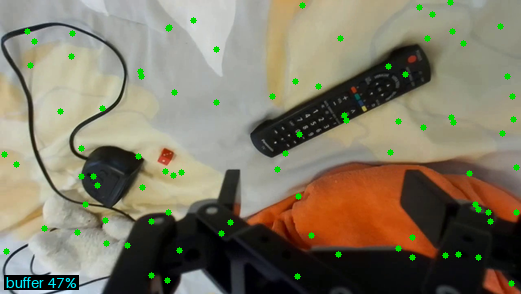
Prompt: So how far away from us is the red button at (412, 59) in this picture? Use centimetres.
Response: 30

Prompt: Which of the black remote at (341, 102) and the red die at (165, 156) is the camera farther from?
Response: red die

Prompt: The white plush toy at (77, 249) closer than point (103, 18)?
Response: No

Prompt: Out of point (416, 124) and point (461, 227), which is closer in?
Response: point (461, 227)

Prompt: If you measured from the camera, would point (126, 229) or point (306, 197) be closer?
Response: point (306, 197)

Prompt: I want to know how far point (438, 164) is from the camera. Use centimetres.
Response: 37

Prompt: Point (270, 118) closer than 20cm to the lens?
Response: No

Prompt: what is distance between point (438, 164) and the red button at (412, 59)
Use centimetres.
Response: 15

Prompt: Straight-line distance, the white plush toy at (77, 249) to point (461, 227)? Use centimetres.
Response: 54

